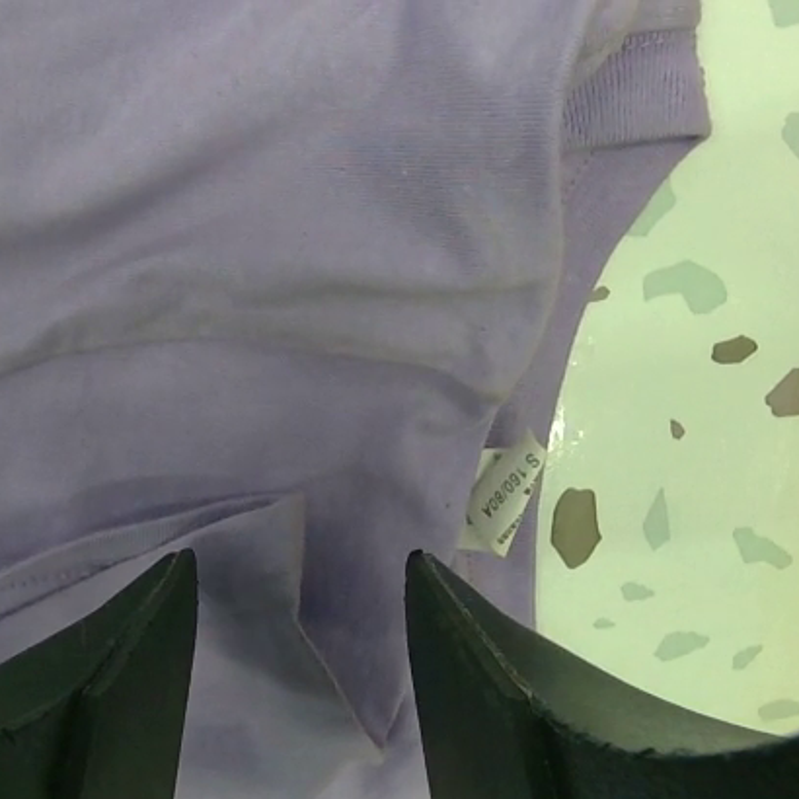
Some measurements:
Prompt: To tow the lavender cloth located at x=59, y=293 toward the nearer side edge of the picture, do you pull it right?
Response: no

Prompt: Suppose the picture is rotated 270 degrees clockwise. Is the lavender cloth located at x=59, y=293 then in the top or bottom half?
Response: bottom

